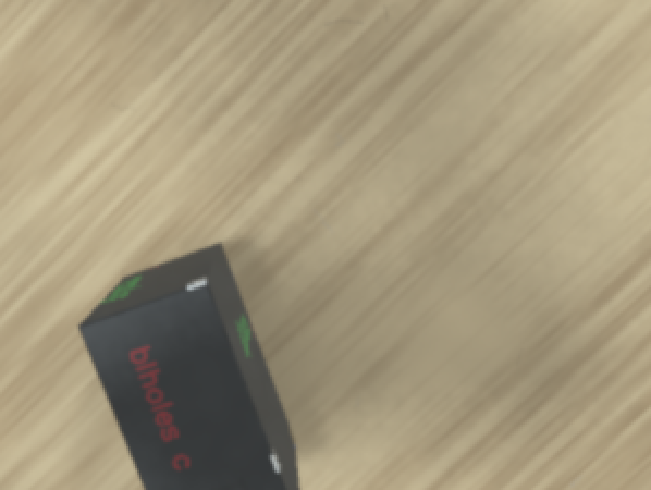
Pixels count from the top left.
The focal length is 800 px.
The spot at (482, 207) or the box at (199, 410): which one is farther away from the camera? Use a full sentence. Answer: Measured from the camera, the farther of the spot at (482, 207) and the box at (199, 410) is the spot at (482, 207).
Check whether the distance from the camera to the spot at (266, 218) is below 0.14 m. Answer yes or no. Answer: No.
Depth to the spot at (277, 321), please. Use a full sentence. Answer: The distance between the camera and the spot at (277, 321) comes out to 0.322 m.
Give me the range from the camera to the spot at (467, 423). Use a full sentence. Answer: Measured from the camera, the spot at (467, 423) is 0.334 m away.
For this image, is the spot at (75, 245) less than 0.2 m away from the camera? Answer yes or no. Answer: No.
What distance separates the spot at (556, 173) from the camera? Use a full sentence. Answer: Looking through the camera, the spot at (556, 173) is about 0.321 m away.
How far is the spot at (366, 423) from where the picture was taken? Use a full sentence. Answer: The camera is separated from the spot at (366, 423) by 0.331 m.
